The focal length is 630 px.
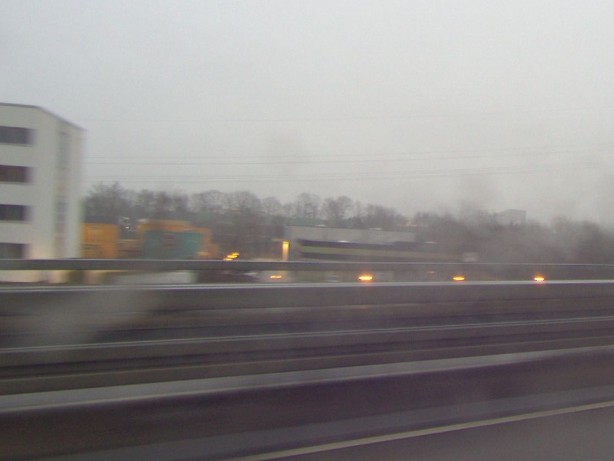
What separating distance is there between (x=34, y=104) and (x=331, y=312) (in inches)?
2432

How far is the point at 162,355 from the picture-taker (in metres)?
5.42

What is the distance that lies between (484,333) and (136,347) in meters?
3.44

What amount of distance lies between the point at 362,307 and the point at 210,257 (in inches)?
289

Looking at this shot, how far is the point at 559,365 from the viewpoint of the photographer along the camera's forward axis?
7.10 metres

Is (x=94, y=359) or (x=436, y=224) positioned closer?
(x=94, y=359)

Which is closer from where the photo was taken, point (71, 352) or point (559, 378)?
point (71, 352)

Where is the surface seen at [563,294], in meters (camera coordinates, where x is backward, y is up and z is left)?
(-7.23, -0.75, -3.10)

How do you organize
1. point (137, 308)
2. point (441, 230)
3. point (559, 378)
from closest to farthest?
1. point (137, 308)
2. point (559, 378)
3. point (441, 230)

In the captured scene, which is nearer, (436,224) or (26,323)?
(26,323)

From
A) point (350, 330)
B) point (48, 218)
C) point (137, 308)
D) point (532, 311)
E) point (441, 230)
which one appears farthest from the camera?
point (48, 218)

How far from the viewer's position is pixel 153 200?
52.6 metres

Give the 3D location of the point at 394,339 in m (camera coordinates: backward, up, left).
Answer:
(-6.13, -1.03, -0.87)

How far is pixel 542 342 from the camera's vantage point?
678 cm

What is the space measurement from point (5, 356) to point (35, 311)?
356 millimetres

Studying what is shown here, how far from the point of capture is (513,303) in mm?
7496

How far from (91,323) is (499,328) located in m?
3.96

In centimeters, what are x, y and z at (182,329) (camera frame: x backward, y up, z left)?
(-624, -90, 114)

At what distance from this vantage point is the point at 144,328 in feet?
20.0

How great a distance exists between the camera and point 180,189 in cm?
5323

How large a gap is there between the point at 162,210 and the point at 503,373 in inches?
1898

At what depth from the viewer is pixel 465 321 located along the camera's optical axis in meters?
6.50

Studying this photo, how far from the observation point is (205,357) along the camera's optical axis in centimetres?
550
